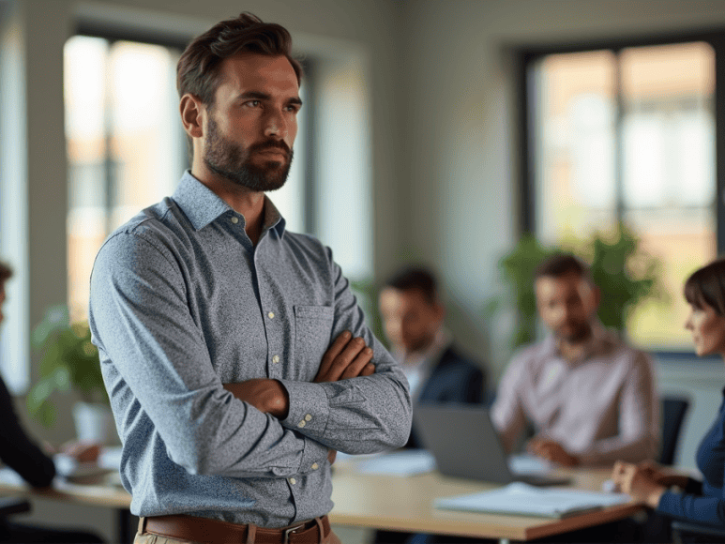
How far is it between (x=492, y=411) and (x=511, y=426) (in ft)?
0.53

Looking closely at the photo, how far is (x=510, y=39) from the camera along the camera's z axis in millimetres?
6069

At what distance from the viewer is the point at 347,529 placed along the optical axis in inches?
208

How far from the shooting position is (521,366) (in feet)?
13.7

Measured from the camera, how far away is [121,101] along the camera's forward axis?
518cm

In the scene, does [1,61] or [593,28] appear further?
[593,28]

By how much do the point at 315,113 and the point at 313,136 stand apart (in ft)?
0.46

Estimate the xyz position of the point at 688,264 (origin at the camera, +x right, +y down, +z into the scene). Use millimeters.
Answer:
(1909, -41, 5841)

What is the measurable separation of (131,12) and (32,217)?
1174 millimetres

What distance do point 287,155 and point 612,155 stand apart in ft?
14.9

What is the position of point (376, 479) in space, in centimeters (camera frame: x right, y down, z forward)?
(5, 70, 333)

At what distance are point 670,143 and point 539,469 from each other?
3173 millimetres

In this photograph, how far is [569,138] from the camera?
624 cm

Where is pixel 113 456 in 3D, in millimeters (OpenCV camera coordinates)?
(-920, 682, 3665)

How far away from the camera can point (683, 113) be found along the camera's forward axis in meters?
5.92

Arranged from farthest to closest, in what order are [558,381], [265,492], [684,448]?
[684,448]
[558,381]
[265,492]

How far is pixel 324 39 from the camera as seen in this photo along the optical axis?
5810mm

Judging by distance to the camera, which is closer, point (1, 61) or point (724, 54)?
point (1, 61)

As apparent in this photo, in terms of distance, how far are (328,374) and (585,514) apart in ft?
3.62

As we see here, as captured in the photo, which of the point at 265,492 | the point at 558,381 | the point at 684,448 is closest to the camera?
the point at 265,492

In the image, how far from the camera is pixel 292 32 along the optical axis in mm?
5553

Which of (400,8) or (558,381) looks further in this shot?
(400,8)

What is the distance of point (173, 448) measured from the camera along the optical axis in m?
1.64
